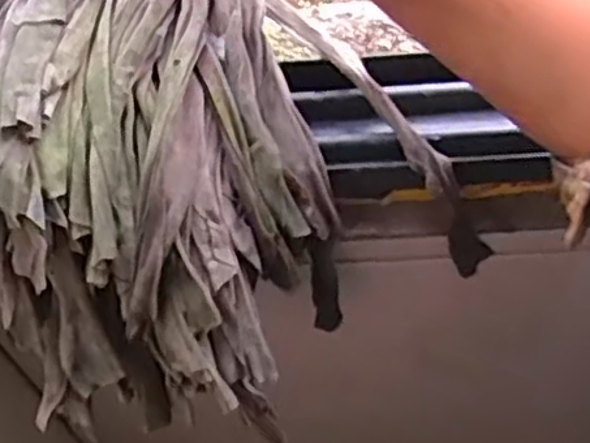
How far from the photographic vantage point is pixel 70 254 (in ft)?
1.391

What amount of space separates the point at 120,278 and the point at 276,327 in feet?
2.587

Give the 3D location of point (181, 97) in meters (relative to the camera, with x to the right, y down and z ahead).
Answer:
(-0.056, -0.062, 0.403)

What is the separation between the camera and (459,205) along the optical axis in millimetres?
477

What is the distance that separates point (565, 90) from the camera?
1.228 feet

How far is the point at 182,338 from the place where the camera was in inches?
16.48

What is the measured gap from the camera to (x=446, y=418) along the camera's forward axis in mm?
1206

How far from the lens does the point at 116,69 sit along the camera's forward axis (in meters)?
0.409

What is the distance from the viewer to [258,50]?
45.4 centimetres

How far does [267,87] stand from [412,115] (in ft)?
0.297

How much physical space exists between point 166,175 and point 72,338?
0.362 ft

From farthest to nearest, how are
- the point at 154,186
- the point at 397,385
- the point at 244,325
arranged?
the point at 397,385, the point at 244,325, the point at 154,186

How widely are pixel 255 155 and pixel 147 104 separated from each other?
6.2 cm

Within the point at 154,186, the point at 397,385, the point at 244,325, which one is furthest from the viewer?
the point at 397,385

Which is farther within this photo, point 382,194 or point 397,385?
point 397,385

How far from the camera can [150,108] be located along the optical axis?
41.7 centimetres

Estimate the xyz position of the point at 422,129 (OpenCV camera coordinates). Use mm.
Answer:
(73, -53, 480)

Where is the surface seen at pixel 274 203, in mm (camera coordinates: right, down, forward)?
(-11, -9, 432)

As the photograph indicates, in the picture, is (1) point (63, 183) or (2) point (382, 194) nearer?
(1) point (63, 183)

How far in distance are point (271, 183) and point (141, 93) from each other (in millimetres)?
82

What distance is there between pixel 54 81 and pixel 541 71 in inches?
9.16

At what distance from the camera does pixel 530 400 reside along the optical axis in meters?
1.189

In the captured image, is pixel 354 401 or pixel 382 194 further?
pixel 354 401
